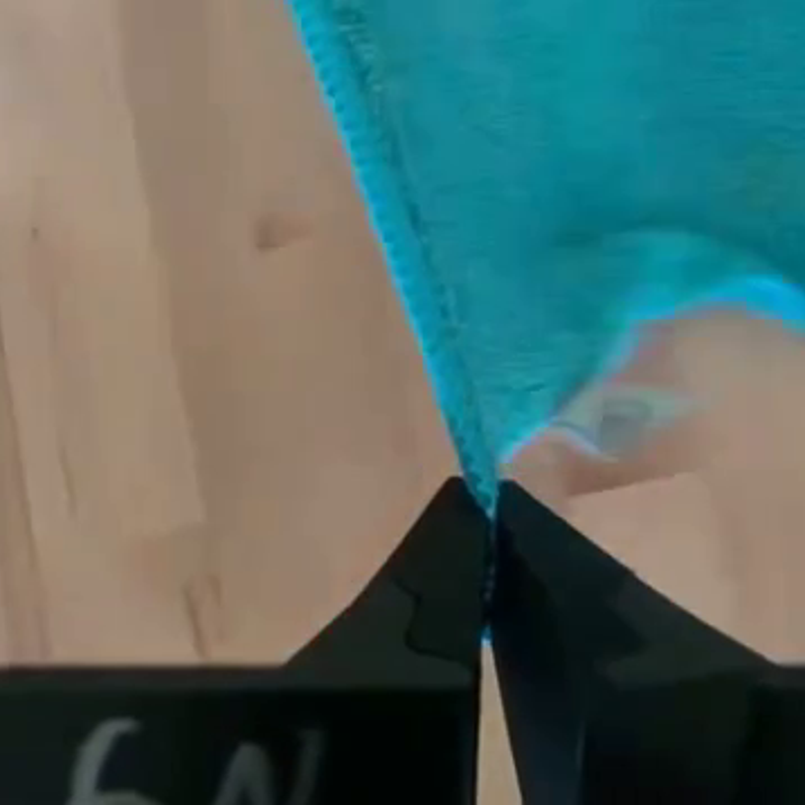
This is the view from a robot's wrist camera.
If I want the jaws centered on the teal towel at x=761, y=151 vertically in the wrist view, how far up or down do I go?
(a) 48 mm up (b) 48 mm down
a
